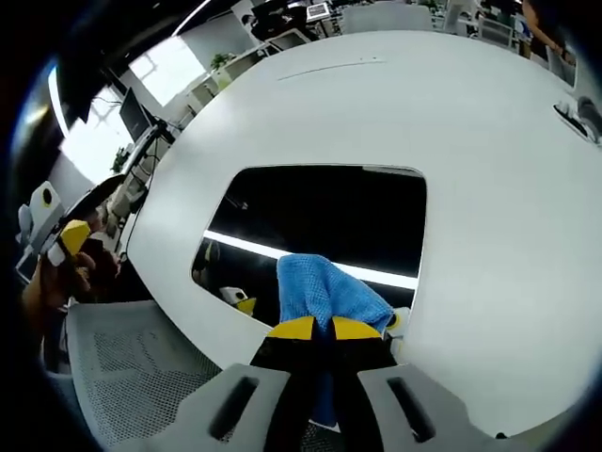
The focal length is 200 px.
How far away from the viewer does the surface at x=189, y=300 sit (centimeters)?
18.8 centimetres.
how far behind the surface at x=195, y=332, depth-wise, is the surface at x=343, y=104 (centimeters)?
8.5 centimetres.
Quick one: how much further out is the surface at x=423, y=84 than the surface at x=327, y=288 (centimeters)?
10.3 centimetres.
What's the range from the camera to the surface at x=167, y=106 (centimeters)?
285.7 centimetres.
Roughly how far is the surface at x=185, y=116 from the surface at x=167, y=106 in the actual scene (centimeters)?
55.1 centimetres.
What's the distance to the surface at x=185, y=116 from the camera position (centimeters)?
333.6 centimetres.
